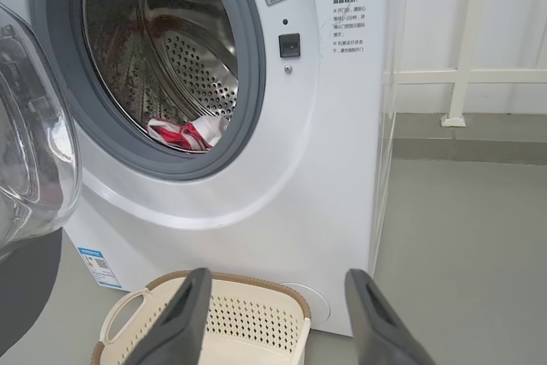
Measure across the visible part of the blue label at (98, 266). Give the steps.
Physical size ≈ 10.7 cm
Endpoints: (87, 247), (111, 287)
Size in the image = sqrt((111 - 87)^2 + (287 - 247)^2) = 47 px
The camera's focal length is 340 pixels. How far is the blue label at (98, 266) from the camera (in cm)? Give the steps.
Distance = focal length * physical size / size in the image = 340 * 10.7 / 47 = 77.4 cm
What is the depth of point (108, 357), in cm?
48.8
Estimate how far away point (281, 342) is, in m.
0.577
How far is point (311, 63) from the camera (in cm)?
35.8
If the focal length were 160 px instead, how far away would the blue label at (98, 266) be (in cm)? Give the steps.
Distance = focal length * physical size / size in the image = 160 * 10.7 / 47 = 36.4 cm
